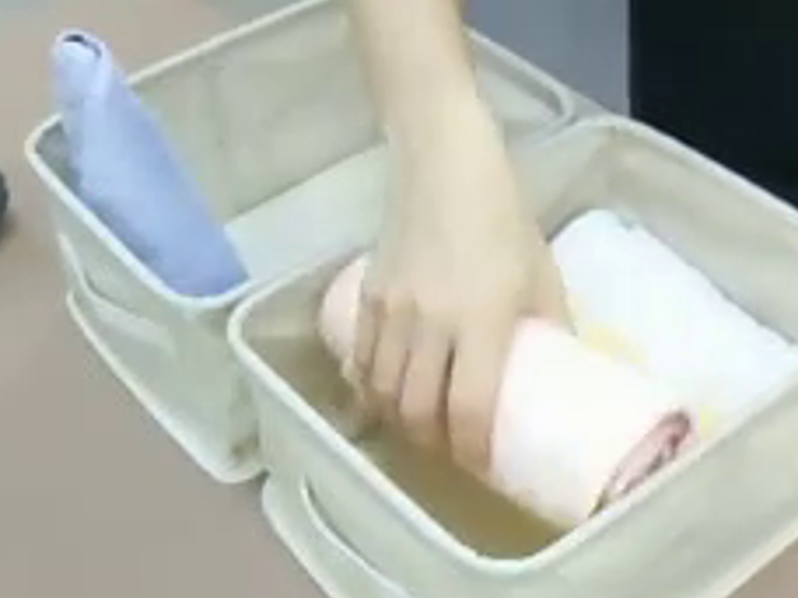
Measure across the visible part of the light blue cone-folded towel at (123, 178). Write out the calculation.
Real size ≈ 6.0 cm
Endpoints: (84, 204), (169, 149)
Size in the image = sqrt((169 - 84)^2 + (204 - 149)^2) = 101 px
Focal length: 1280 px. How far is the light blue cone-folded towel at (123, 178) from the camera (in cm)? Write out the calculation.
Distance = focal length * real size / size in the image = 1280 * 6.0 / 101 = 76.0 cm
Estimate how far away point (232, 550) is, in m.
0.706
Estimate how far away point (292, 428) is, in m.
0.592
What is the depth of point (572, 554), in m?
0.509
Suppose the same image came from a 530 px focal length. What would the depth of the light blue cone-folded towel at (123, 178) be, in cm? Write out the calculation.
Distance = focal length * real size / size in the image = 530 * 6.0 / 101 = 31.5 cm
